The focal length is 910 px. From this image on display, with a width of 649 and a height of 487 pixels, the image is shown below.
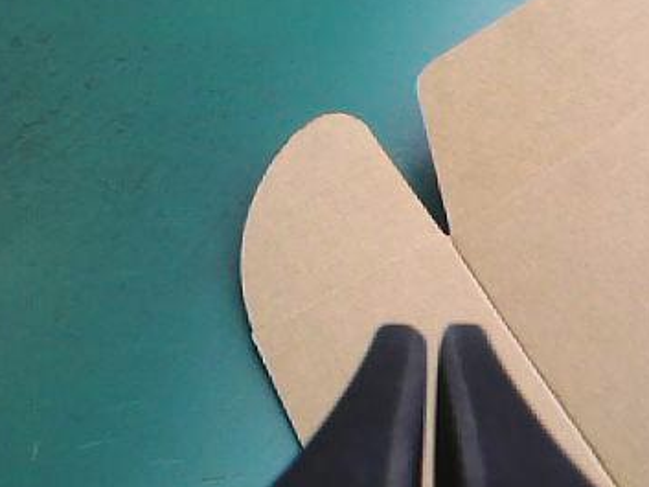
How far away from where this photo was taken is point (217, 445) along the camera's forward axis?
0.390 metres

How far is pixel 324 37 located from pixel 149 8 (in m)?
0.107

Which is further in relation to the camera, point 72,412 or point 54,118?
point 54,118

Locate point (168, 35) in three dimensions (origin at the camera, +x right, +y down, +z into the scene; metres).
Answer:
(-0.092, -0.123, 0.540)

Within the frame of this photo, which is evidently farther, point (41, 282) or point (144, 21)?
point (144, 21)

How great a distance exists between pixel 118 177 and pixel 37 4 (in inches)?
5.88

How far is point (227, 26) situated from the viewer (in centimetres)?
54.8

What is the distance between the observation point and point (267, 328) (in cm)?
41.4

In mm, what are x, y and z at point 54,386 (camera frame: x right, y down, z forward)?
(-112, 59, 405)

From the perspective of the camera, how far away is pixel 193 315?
1.401 feet

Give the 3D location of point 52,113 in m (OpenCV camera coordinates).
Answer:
(-0.144, -0.071, 0.500)

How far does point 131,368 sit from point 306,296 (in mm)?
80

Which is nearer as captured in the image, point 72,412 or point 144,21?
point 72,412

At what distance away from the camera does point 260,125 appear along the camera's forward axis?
1.639 ft

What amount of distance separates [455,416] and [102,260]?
1.207ft

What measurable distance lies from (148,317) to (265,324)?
0.178 feet

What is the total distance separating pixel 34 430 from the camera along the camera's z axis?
1.290 feet

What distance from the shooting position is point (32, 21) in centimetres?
54.4

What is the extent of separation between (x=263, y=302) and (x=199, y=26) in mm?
207

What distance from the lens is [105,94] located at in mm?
510

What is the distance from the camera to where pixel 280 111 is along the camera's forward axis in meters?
0.507
